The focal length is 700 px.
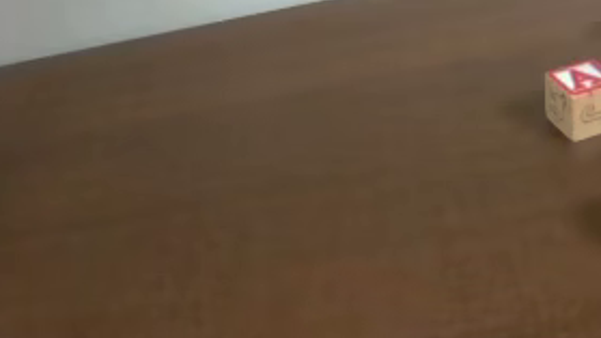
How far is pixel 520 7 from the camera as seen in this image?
0.53 meters

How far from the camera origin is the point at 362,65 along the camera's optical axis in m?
0.51

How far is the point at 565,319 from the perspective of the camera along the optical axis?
0.30 meters

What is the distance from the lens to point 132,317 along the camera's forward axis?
1.164 feet

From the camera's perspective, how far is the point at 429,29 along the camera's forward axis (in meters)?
0.53

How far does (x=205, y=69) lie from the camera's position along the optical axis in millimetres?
560

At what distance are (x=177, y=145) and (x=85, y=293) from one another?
0.13m

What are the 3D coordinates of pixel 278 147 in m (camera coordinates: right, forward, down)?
(-0.014, 0.448, -0.015)

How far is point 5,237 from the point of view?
433 millimetres

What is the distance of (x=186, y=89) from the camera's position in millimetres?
539

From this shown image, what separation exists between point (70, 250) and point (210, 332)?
119mm

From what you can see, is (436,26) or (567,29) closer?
(567,29)

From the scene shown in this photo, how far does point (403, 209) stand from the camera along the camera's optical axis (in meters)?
0.38

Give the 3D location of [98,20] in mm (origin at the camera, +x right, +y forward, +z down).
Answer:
(-189, 638, -139)

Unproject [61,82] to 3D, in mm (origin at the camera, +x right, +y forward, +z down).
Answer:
(-208, 600, -75)

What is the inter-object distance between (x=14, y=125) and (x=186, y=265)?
0.26 m

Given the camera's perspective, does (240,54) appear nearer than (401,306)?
No

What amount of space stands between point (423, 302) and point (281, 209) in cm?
10.6

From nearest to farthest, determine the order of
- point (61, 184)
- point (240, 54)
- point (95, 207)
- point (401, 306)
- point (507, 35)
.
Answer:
point (401, 306) → point (95, 207) → point (61, 184) → point (507, 35) → point (240, 54)

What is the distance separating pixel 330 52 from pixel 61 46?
27.7 centimetres

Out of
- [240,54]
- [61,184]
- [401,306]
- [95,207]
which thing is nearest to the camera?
[401,306]

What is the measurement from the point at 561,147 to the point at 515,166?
3.0 cm
